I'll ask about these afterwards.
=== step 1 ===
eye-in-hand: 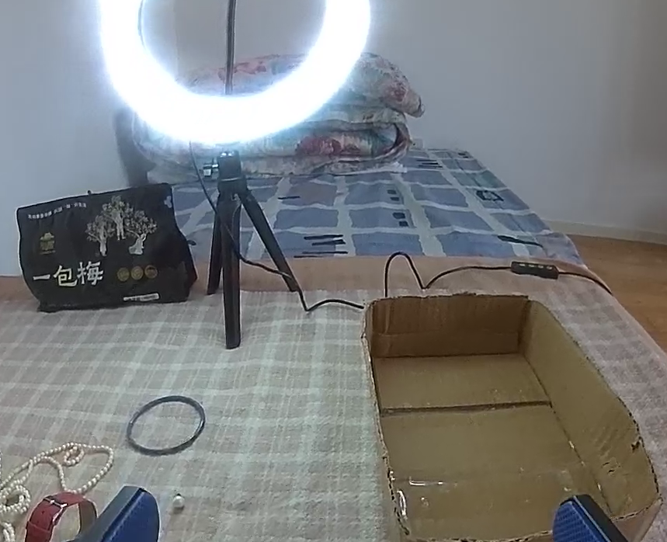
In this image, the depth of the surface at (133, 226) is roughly five hundred fifty-five millimetres.
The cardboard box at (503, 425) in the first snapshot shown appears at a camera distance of three hundred fifty-six millimetres.
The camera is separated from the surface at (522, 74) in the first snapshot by one thousand five hundred forty-four millimetres.
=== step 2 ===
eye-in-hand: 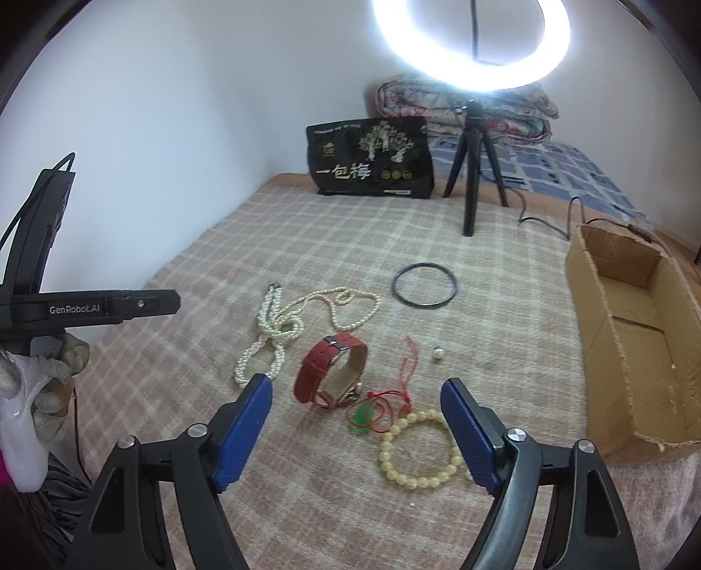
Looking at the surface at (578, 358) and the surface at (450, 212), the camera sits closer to the surface at (578, 358).
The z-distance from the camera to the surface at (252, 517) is one hundred forty-four millimetres.
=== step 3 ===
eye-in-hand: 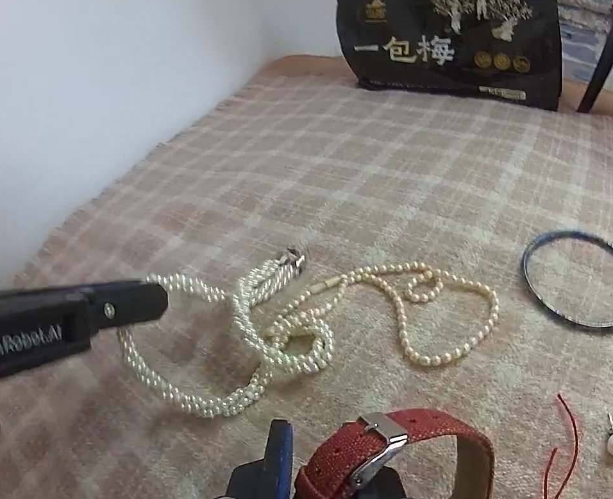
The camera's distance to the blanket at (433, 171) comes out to two hundred seventy millimetres.
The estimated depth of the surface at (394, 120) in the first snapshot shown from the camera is one thousand one hundred eighty-nine millimetres.
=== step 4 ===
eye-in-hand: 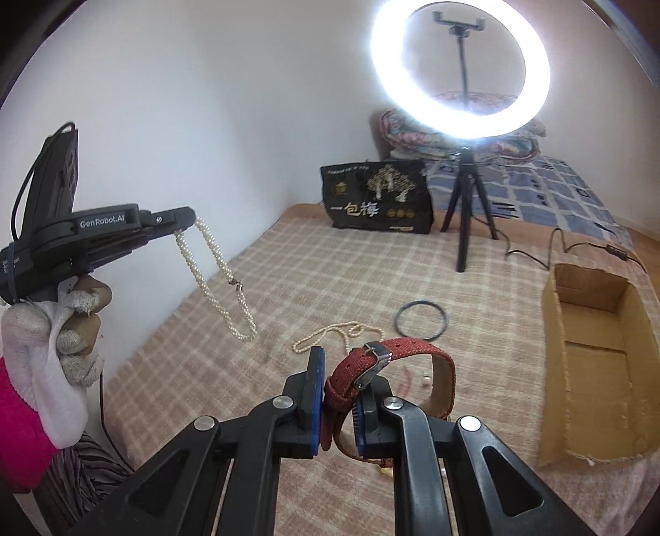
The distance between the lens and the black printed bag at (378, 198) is four hundred ninety-two millimetres.
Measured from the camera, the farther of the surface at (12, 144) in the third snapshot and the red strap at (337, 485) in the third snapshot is the surface at (12, 144) in the third snapshot.
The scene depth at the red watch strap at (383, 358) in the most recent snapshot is eighty-three millimetres.
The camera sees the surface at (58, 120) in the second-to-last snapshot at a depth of three hundred fifty-eight millimetres.
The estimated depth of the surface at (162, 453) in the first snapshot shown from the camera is three hundred forty-four millimetres.
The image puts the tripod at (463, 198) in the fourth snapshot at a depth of three hundred fifty-three millimetres.
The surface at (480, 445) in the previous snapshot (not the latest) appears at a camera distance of ninety-four millimetres.
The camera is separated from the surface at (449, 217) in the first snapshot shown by nine hundred thirteen millimetres.
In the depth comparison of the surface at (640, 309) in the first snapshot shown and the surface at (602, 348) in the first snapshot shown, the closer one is the surface at (602, 348) in the first snapshot shown.
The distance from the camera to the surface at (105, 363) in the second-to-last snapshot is two hundred thirteen millimetres.
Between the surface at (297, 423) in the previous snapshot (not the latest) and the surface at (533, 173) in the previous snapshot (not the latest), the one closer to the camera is the surface at (297, 423) in the previous snapshot (not the latest).
